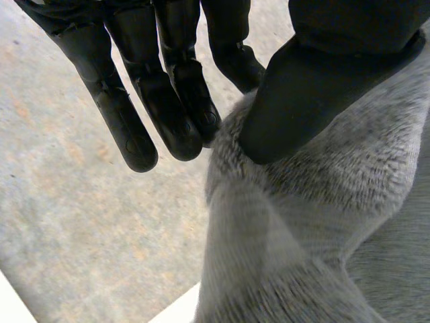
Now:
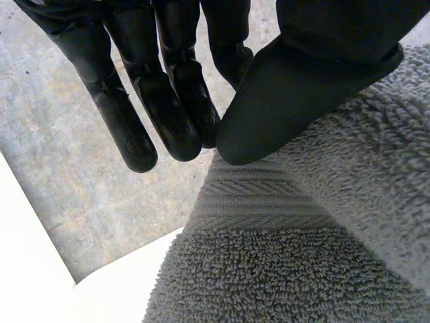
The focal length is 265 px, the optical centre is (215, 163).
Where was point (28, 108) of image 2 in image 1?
[16, 209]
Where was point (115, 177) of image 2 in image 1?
[108, 260]
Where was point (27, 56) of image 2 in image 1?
[11, 161]
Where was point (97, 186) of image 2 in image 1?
[92, 273]
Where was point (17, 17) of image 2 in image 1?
[0, 129]
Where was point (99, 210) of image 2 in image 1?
[96, 296]
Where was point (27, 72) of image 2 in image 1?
[12, 176]
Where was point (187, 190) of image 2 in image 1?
[179, 259]
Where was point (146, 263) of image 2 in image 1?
out of view
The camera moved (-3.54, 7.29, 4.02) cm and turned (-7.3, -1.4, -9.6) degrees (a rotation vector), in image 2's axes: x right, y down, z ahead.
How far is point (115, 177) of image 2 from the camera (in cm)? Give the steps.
In image 1: (108, 260)
Lens distortion: small
With the camera's turn undone = (108, 260) rotated by (7.3, 1.4, 9.6) degrees = (108, 205)
Disparity in y = 205 − 177 = 28 px
Pixels from centre = 205 − 163 = 42 px
Depth = (focal length × move down − pixels from centre × move ahead) ÷ disparity = (265 × 7.29 − 42 × 4.02) ÷ 28 = (1931.85 − 168.84) ÷ 28 = 1763.01 ÷ 28 = 63.0 cm
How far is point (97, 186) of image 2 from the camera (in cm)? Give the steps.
In image 1: (92, 273)
Lens distortion: small
With the camera's turn undone = (92, 273) rotated by (7.3, 1.4, 9.6) degrees = (91, 214)
Disparity in y = 214 − 186 = 28 px
Pixels from centre = 214 − 163 = 51 px
Depth = (focal length × move down − pixels from centre × move ahead) ÷ disparity = (265 × 7.29 − 51 × 4.02) ÷ 28 = (1931.85 − 205.02) ÷ 28 = 1726.83 ÷ 28 = 61.7 cm
